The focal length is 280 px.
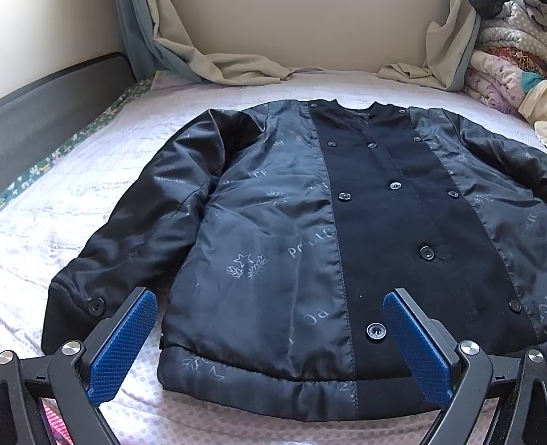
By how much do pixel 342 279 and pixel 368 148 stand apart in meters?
0.268

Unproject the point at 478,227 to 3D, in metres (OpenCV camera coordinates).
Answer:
(0.219, 0.008, 0.233)

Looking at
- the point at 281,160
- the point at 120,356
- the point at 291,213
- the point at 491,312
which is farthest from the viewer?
the point at 281,160

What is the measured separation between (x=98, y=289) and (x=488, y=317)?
11.92 inches

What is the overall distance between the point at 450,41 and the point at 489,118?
432mm

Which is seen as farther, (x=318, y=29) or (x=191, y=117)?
(x=318, y=29)

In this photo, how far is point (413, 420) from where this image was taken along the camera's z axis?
0.131 metres

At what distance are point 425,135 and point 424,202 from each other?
195 millimetres

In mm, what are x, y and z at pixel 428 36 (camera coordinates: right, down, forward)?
(620, -725, 769)

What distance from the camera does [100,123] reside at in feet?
2.485

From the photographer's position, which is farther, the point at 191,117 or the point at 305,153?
the point at 191,117

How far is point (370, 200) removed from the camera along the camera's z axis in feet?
0.953

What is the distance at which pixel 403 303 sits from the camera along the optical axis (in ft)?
0.320

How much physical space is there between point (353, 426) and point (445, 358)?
11.7cm

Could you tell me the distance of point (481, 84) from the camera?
0.661 m

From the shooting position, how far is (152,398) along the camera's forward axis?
151mm

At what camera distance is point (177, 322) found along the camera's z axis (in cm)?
16.5

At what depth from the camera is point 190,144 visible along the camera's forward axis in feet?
0.963

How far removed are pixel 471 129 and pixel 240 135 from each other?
1.445 feet

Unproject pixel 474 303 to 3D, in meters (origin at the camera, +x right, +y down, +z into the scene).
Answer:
(0.160, 0.066, 0.168)

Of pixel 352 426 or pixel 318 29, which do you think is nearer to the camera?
pixel 352 426

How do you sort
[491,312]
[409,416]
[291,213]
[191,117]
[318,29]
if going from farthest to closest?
1. [318,29]
2. [191,117]
3. [291,213]
4. [491,312]
5. [409,416]

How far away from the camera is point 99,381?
60mm
